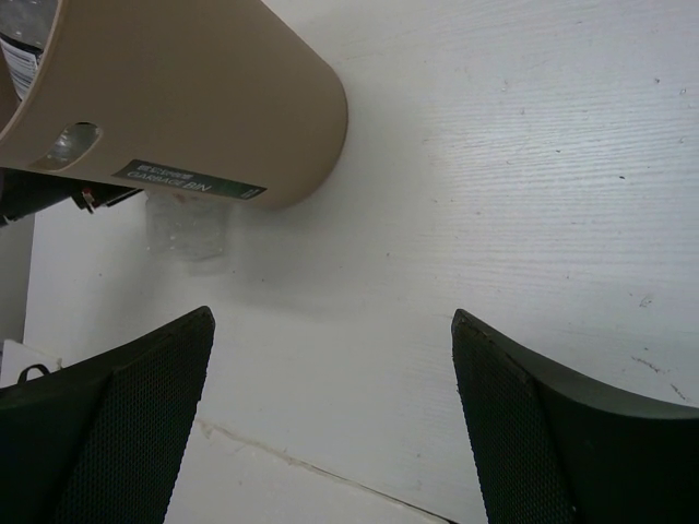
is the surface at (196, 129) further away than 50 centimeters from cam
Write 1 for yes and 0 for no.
0

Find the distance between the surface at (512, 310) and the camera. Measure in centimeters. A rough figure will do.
Looks like 31 centimeters.

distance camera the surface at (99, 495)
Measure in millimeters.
83 millimeters, roughly.

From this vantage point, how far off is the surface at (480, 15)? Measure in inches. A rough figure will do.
It's about 13 inches away.

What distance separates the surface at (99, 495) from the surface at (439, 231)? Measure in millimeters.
The distance is about 297 millimeters.

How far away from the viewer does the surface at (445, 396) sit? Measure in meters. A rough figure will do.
Close to 0.33 meters.

